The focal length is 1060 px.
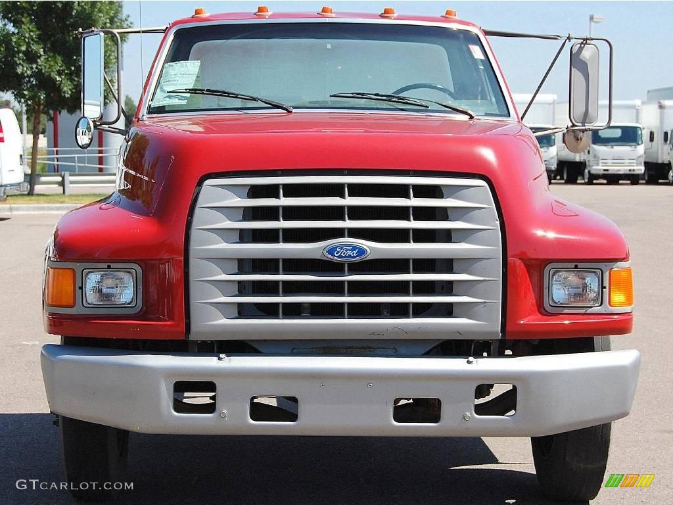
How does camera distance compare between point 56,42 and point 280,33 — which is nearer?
point 280,33

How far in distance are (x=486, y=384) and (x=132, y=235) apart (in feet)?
4.73

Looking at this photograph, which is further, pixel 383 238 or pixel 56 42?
pixel 56 42

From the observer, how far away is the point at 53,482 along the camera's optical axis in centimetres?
477

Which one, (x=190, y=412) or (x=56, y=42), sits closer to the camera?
(x=190, y=412)

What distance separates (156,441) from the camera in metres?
5.57

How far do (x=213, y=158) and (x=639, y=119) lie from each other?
130ft

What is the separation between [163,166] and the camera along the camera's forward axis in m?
4.18

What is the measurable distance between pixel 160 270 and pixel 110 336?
308 mm

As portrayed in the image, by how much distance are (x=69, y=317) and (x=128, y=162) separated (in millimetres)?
1002

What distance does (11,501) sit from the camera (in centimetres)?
452

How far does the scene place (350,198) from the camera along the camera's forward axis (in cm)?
394

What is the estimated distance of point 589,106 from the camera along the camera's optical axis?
5.49 meters

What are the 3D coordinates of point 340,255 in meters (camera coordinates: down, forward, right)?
(0.01, 3.90, 0.01)

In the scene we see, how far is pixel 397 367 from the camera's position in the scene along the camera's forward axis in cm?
376

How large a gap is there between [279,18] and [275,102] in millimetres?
833

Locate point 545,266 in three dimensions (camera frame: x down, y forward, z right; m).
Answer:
(0.05, 3.98, 0.79)

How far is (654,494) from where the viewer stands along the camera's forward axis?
4707 mm

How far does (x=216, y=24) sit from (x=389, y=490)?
266 centimetres

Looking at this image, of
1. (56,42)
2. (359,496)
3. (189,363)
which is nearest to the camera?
(189,363)

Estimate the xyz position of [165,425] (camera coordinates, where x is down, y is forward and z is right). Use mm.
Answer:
(630, 3848, -623)

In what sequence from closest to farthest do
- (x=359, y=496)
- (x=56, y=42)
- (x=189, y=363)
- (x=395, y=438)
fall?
(x=189, y=363), (x=359, y=496), (x=395, y=438), (x=56, y=42)

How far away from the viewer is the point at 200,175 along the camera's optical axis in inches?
158
